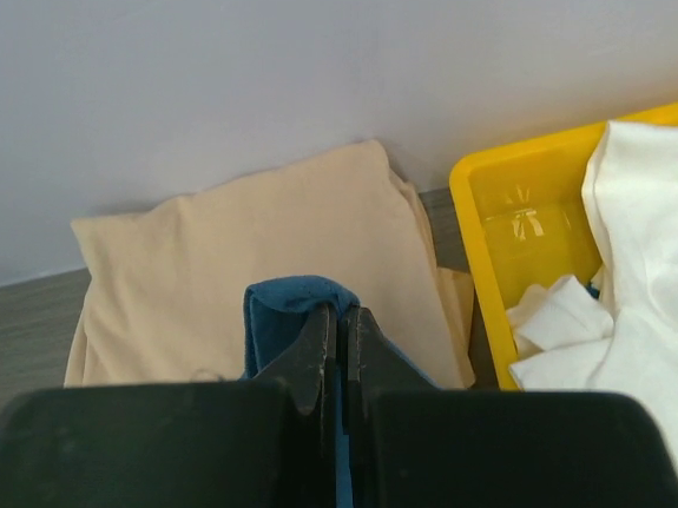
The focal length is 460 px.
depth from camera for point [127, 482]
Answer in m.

0.030

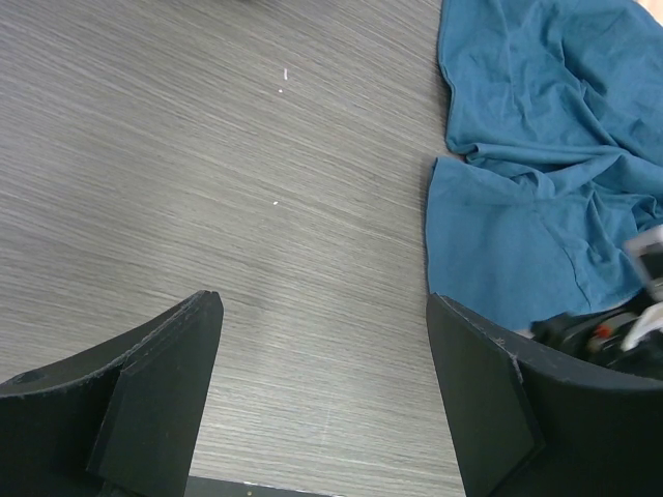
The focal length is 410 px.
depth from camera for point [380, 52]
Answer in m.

0.400

